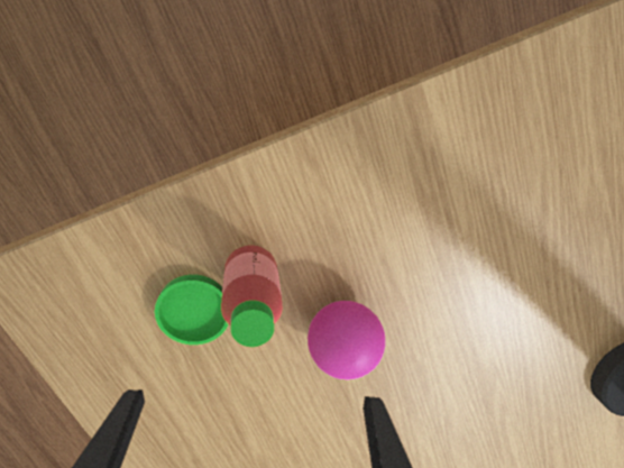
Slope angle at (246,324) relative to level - 0°
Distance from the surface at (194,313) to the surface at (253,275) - 0.097 m
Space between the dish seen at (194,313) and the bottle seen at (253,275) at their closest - 0.006 m
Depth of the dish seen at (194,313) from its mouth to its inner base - 0.010 m
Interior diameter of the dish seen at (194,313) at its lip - 0.058 m
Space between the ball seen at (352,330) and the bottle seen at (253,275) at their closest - 0.040 m
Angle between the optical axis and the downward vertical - 23°
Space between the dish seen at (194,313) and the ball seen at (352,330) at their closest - 0.068 m
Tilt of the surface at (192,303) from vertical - 90°
